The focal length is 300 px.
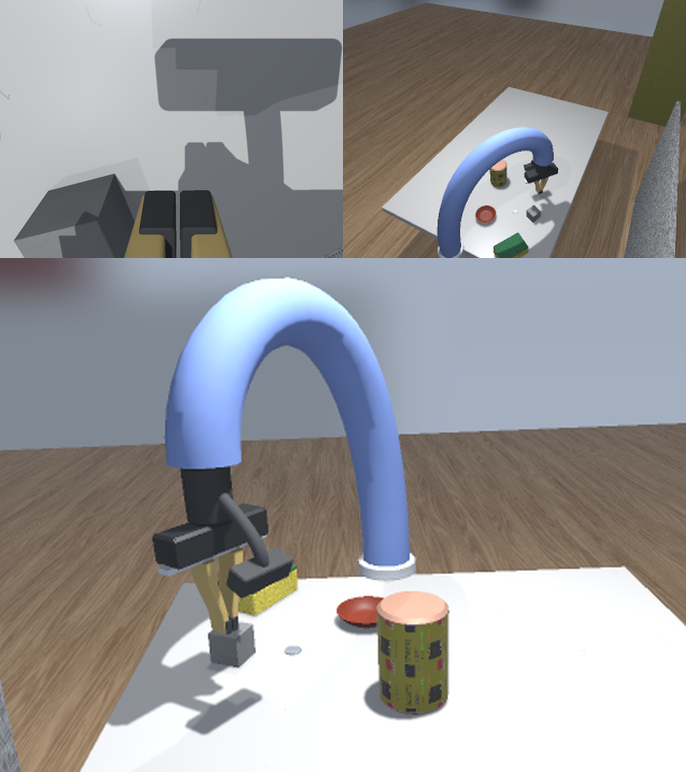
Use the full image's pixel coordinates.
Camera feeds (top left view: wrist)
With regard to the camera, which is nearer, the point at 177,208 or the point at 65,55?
the point at 65,55

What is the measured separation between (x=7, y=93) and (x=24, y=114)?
0.013 metres

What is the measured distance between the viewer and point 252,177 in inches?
6.49

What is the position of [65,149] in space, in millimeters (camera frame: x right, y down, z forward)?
(-56, 11, 161)

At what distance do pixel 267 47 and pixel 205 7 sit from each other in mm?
34

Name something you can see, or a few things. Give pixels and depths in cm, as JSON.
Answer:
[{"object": "block", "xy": [78, 230], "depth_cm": 13.1}]

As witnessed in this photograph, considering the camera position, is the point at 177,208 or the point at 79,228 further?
the point at 177,208

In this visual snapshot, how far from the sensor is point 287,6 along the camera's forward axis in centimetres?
13.2

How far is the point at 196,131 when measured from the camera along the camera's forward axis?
155 mm

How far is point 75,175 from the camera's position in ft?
0.546

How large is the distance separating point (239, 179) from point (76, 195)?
0.086m

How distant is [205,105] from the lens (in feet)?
0.492

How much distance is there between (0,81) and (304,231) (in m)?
0.183

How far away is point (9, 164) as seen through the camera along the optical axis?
0.165 meters

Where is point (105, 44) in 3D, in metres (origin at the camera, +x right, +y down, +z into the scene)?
(-0.030, -0.039, 0.140)

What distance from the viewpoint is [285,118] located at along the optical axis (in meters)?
0.152

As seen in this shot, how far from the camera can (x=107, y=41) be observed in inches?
5.49
